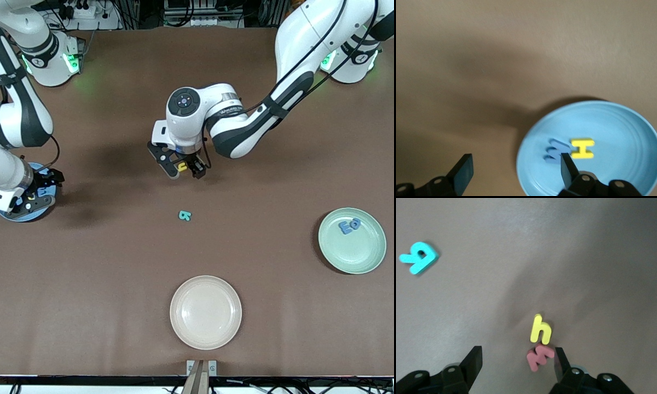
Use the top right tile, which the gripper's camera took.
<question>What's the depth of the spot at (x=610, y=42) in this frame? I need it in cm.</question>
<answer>19.3 centimeters</answer>
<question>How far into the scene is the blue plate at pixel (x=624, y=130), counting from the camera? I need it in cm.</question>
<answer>21.9 centimeters</answer>
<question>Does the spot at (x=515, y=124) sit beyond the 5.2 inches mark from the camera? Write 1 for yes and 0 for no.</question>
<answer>1</answer>
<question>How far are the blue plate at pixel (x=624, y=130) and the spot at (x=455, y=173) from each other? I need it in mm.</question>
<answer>216 millimeters</answer>
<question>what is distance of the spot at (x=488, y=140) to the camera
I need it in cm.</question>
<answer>23.8 centimeters</answer>
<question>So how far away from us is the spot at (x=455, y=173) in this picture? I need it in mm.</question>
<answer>115 millimeters</answer>
